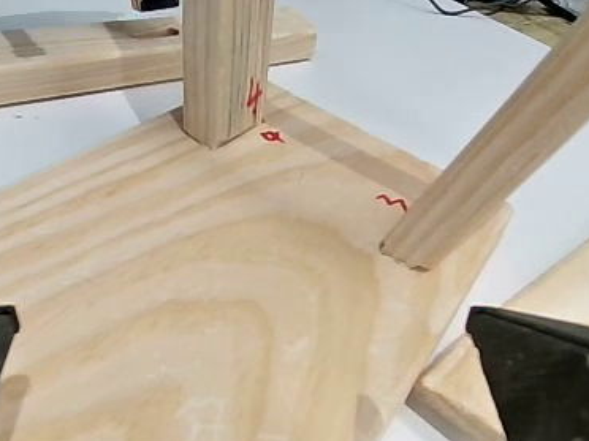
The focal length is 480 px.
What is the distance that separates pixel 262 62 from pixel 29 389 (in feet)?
0.49

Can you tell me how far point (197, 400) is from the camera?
110 millimetres

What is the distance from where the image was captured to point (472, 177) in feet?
0.47

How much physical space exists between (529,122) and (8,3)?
319 mm

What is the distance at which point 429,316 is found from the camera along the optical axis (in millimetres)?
149

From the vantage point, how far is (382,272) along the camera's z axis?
0.522 feet

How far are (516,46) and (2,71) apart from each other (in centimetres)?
38.4

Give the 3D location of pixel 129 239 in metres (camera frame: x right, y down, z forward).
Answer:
(-0.052, 0.006, 0.146)

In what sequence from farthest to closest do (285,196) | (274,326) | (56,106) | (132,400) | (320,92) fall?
(320,92) → (56,106) → (285,196) → (274,326) → (132,400)

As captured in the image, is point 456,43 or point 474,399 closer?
point 474,399

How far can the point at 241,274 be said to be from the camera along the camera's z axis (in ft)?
0.47

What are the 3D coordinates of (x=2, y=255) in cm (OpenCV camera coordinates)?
(-8.3, 1.0, 13.0)

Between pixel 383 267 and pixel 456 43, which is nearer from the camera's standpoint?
pixel 383 267

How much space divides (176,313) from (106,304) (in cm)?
1.9

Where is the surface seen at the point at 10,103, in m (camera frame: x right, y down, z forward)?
(-0.136, -0.056, 0.227)

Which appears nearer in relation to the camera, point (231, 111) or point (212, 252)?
point (212, 252)

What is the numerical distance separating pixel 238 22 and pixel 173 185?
0.06 meters

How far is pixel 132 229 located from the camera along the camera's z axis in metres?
0.15

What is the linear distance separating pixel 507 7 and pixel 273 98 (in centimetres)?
40.0

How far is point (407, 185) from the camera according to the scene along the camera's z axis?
0.658 feet

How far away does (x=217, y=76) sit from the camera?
182 millimetres

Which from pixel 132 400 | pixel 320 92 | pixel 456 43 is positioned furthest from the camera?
pixel 456 43

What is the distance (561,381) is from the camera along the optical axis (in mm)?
72
